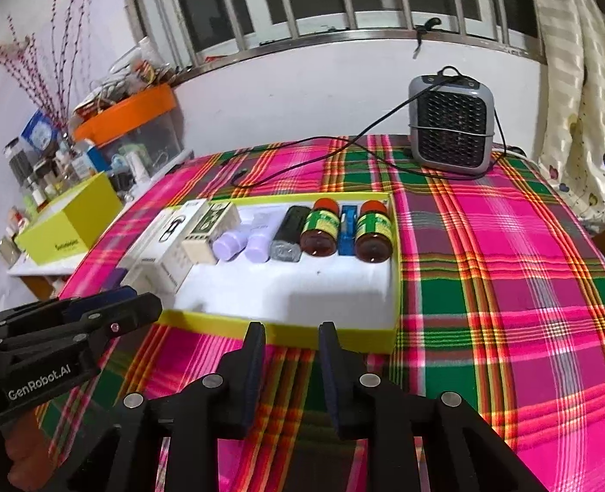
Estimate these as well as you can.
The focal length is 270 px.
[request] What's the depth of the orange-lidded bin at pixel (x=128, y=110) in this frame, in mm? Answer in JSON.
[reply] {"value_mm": 447}
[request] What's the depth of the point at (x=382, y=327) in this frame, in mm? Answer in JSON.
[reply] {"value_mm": 176}
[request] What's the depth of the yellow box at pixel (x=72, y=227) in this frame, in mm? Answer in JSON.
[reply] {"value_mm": 336}
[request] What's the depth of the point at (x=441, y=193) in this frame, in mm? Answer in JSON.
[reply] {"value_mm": 288}
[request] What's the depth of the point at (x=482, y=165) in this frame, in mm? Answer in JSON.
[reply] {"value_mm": 284}
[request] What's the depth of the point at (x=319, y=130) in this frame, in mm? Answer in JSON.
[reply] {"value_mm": 647}
